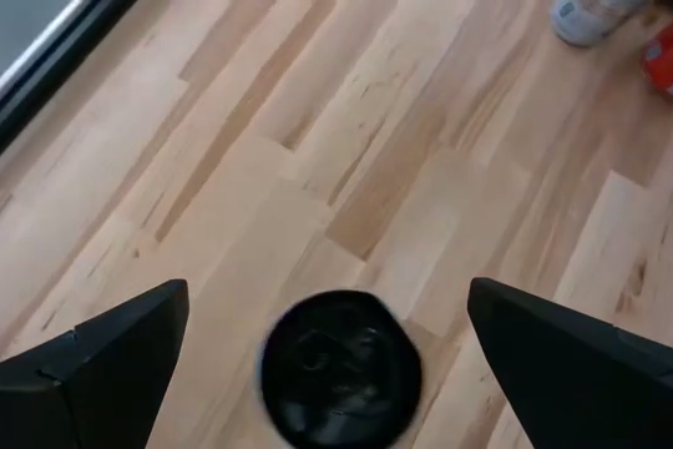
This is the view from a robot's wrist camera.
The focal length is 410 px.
What's the hand-relative offset to the can near 587,19?
(1) 22.8 cm left, 10.4 cm down, 27.0 cm forward (2) 22.8 cm right, 10.4 cm down, 27.0 cm forward (3) 22.8 cm right, 10.4 cm up, 27.0 cm forward (4) 22.8 cm left, 10.4 cm up, 27.0 cm forward

3

